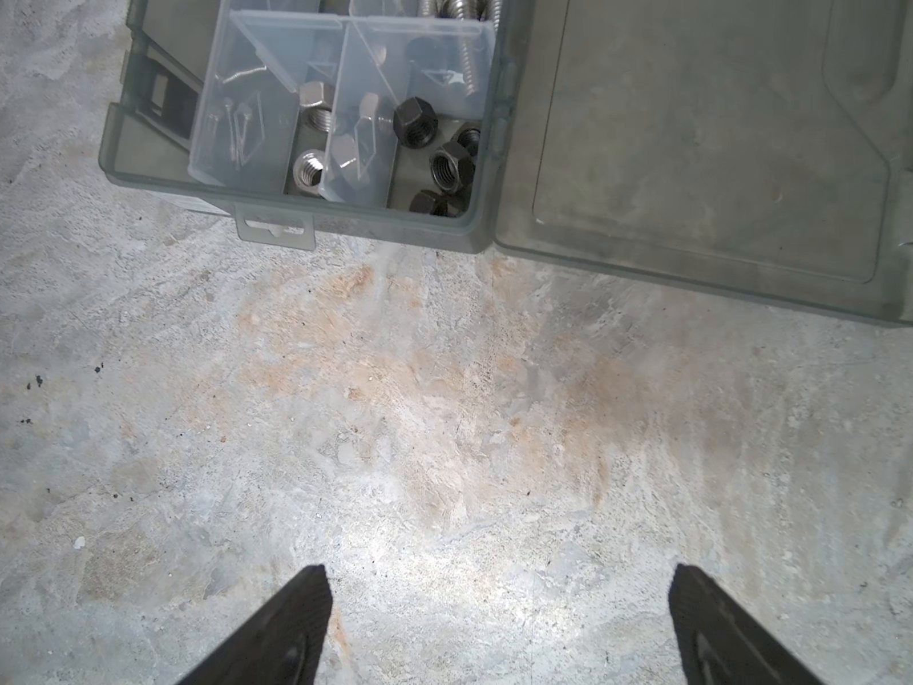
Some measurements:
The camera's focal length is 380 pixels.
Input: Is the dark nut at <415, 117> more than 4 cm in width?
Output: No
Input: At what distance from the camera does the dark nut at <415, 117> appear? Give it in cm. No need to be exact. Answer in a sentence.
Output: In camera coordinates, the dark nut at <415, 117> has a depth of 20 cm.
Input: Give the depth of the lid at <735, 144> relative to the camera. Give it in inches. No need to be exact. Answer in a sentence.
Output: In camera coordinates, the lid at <735, 144> has a depth of 8 in.
